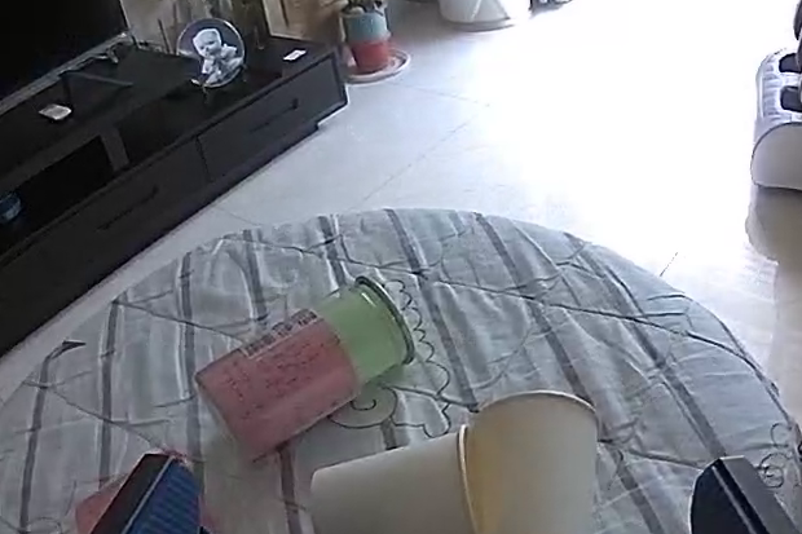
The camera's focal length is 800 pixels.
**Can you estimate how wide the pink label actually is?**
3.3 inches

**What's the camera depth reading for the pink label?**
18.5 inches

